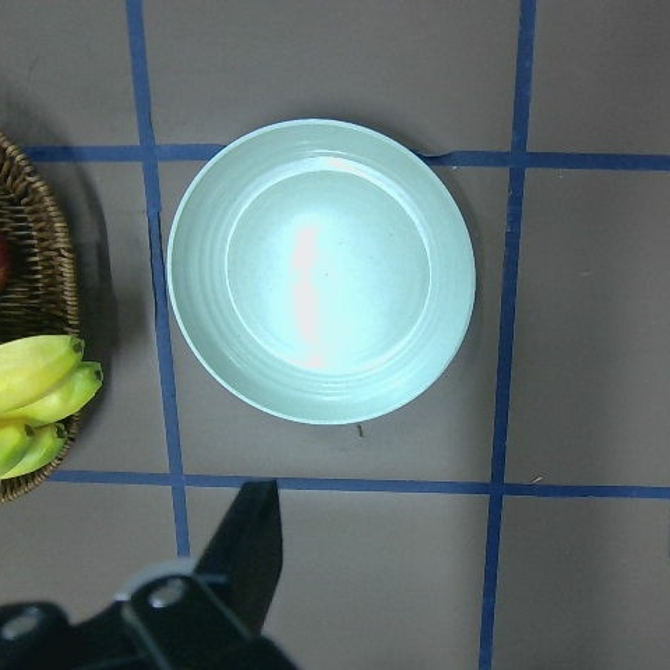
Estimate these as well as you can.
(1) I want to know how far the plate located at (320, 265) is from the camera. Report lengths in cm. Tell me briefly.
Solution: The plate located at (320, 265) has a depth from the camera of 43.2 cm.
(2) How wide does the plate located at (320, 265) measure? Report lengths in cm. Tell me briefly.
Solution: Edge to edge, the plate located at (320, 265) spans 19.5 cm.
(3) What is the depth value of the basket located at (36, 303)? Report lengths in cm. Tell me briefly.
Solution: The range from the camera to the basket located at (36, 303) is 43.8 cm.
